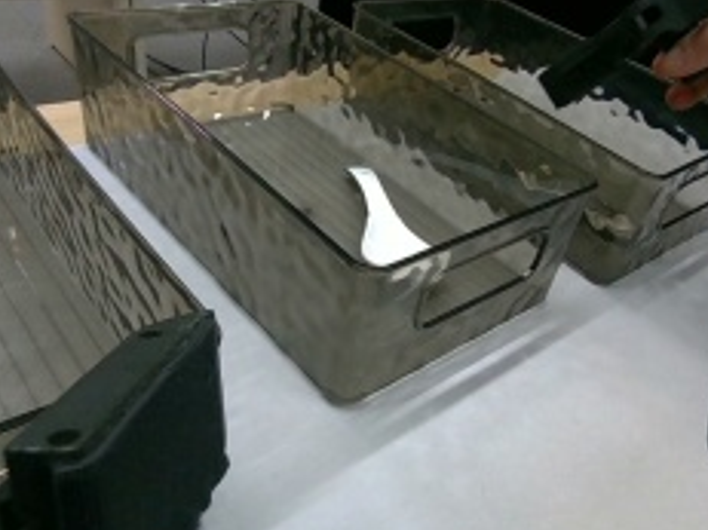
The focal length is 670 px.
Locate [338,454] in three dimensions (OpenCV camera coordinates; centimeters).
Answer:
(-0.5, 7.6, 26.1)

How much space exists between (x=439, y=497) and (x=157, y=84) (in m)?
0.314

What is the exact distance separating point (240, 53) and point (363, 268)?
27.6cm

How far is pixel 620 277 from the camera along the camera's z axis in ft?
1.256

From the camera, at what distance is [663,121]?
0.470 m

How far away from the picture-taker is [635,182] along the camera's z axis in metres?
0.340

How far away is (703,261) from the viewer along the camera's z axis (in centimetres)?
42.2

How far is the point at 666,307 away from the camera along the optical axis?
373 mm

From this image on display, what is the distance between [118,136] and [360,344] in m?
0.201

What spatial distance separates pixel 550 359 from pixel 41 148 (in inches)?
9.86

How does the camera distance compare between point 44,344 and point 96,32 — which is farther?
point 96,32

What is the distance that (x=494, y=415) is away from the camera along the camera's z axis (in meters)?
0.288

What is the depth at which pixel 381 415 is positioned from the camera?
28.0cm

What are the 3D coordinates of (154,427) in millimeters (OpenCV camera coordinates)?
(-23, 19, 79)

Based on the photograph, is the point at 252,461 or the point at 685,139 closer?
the point at 252,461

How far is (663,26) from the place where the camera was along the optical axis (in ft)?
1.044

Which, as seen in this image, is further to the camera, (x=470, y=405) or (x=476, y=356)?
(x=476, y=356)

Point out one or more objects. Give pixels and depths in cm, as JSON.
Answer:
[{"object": "white spoon", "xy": [381, 222], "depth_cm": 36.9}]
